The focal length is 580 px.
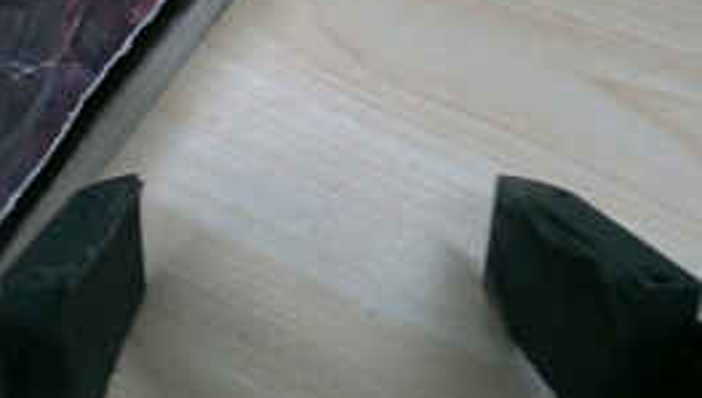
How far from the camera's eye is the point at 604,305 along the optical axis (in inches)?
2.68

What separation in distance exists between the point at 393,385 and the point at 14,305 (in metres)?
0.064

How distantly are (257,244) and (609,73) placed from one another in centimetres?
8.8

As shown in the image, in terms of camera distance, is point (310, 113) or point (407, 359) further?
point (310, 113)

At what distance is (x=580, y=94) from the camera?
5.29 inches

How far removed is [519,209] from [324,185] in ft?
0.138

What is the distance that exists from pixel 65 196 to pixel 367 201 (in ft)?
0.194

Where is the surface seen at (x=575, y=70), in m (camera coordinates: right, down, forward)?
(0.049, -0.029, 0.137)

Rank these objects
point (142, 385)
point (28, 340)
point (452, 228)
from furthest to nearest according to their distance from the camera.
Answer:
point (452, 228) → point (142, 385) → point (28, 340)

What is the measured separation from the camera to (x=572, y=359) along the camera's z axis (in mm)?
75

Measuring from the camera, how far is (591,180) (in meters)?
0.125

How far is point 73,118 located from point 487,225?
82 millimetres

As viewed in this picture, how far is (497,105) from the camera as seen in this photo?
0.131m

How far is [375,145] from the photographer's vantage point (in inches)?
4.82

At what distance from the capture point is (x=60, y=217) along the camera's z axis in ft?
0.243

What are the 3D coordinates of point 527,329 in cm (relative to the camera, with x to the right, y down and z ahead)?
(2.4, 1.8, 8.6)

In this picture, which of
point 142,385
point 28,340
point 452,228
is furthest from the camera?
point 452,228

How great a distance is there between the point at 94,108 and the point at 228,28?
3.9 centimetres

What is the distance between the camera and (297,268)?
10.8cm

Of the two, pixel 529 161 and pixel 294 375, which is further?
pixel 529 161

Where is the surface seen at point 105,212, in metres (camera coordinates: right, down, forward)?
(-0.034, 0.002, 0.076)

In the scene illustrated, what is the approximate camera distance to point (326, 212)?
0.114m

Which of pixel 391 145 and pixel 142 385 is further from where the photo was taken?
pixel 391 145
